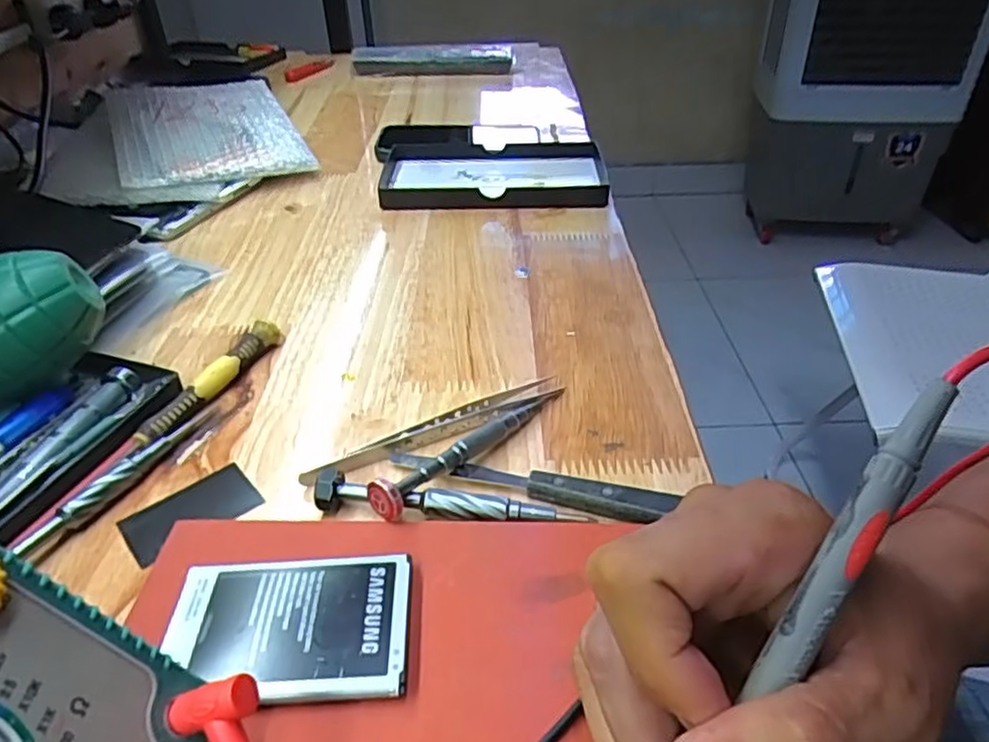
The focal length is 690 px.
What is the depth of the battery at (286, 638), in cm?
23.1
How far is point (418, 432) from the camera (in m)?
0.316
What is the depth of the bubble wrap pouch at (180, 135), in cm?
59.9
